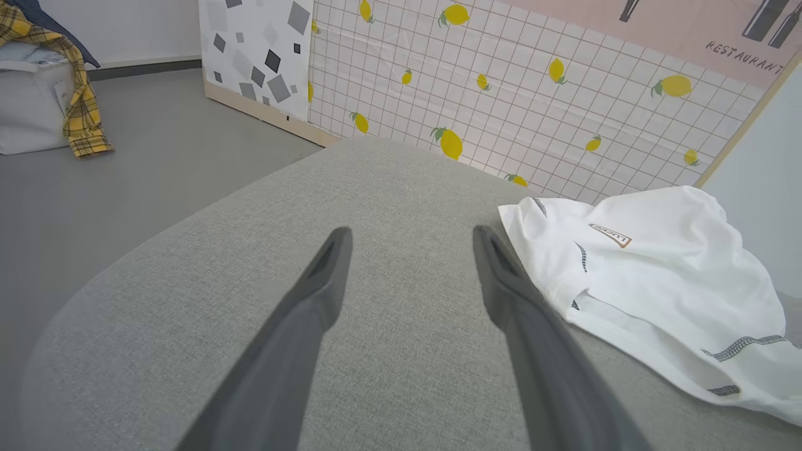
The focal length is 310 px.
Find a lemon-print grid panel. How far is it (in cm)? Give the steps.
Position in the image: (533, 94)
Edge pixels: (312, 40), (719, 151)
Size in pixels = sqrt((719 - 312)**2 + (151 - 40)**2) = 422 px
Actual size ~ 122.5 cm
Distance = focal length * actual size / size in pixels = 310 * 122.5 / 422 = 90.0 cm
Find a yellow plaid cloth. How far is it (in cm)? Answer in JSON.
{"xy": [75, 94], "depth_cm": 83.5}
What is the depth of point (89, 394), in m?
0.173
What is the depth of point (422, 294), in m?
0.258
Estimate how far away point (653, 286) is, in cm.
28.6
